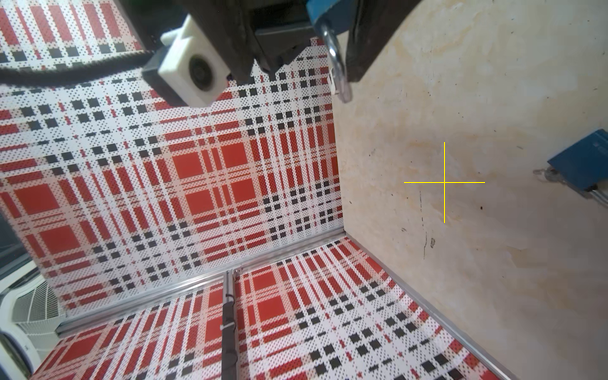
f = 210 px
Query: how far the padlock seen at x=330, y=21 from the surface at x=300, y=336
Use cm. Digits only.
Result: 58.3
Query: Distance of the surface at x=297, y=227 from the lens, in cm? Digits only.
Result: 82.8
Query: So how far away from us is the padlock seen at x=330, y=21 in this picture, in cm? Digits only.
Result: 11.2
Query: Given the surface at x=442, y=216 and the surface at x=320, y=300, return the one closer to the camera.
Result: surface at x=442, y=216
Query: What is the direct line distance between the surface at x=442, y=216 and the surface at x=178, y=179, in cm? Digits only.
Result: 69.2
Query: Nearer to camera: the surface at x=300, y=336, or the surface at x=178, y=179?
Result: surface at x=300, y=336
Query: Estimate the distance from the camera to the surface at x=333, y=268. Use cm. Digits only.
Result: 72.5
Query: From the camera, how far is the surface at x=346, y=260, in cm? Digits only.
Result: 74.8
